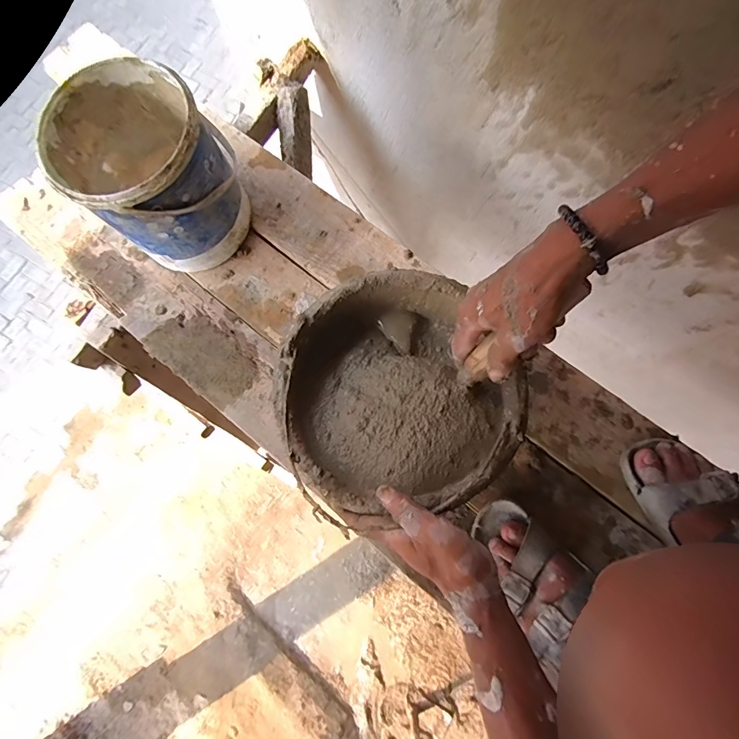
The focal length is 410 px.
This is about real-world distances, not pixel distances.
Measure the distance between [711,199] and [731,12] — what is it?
30.8cm

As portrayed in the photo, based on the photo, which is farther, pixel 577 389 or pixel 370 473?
pixel 577 389

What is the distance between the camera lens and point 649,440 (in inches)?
19.96

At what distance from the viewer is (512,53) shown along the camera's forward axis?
0.562 metres

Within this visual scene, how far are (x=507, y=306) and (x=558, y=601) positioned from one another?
0.349m

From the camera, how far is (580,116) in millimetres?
580

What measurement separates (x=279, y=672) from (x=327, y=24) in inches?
108.33

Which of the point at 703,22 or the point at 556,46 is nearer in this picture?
the point at 703,22

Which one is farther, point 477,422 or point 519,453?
point 519,453

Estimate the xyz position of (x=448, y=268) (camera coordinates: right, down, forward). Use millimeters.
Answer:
(216, -277, 1111)

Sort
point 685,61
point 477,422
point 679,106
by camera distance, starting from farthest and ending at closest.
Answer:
point 679,106 > point 685,61 > point 477,422

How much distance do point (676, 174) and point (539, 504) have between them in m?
0.400

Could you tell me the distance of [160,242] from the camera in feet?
1.712

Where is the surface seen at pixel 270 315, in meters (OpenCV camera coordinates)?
(-0.145, -0.080, 0.597)

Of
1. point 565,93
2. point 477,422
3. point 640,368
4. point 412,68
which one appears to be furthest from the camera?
point 640,368

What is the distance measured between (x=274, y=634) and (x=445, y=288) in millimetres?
2523

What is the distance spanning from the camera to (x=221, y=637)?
227.5 cm

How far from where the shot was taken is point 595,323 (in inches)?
37.62

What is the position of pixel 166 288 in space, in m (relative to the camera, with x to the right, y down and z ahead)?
(-0.306, -0.122, 0.612)

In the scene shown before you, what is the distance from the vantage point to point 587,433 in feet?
1.745

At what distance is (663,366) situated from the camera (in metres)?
0.918

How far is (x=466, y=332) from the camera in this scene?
14.04 inches

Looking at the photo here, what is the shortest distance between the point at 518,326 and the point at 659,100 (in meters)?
0.429
